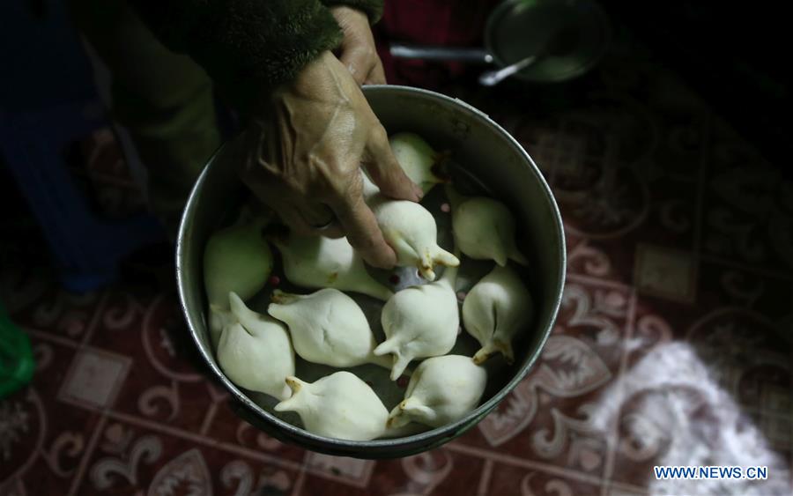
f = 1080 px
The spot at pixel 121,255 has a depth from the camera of 1.35 m.
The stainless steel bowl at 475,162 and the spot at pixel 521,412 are 0.42 m apart.
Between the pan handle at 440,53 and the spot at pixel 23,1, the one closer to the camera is the spot at pixel 23,1.
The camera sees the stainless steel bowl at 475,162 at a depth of 0.97 m.
